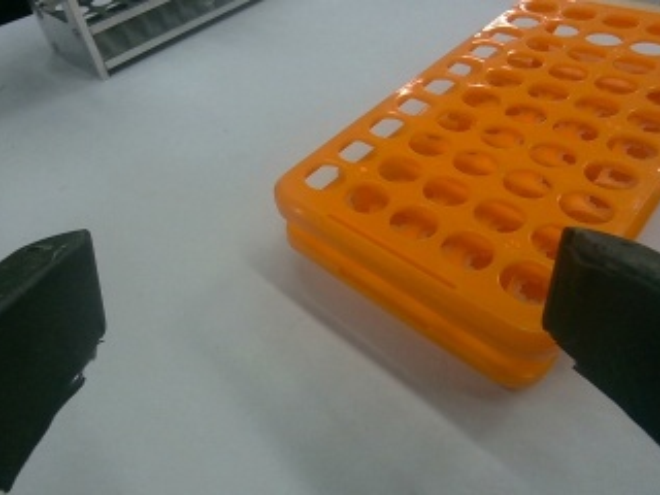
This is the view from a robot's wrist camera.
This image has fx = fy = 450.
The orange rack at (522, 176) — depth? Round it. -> About 7 in.
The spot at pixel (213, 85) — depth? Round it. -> About 14 in.
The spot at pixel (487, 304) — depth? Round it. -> About 6 in.
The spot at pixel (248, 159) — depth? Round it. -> About 11 in.
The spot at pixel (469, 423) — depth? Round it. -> About 7 in.
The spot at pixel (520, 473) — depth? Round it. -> About 6 in.
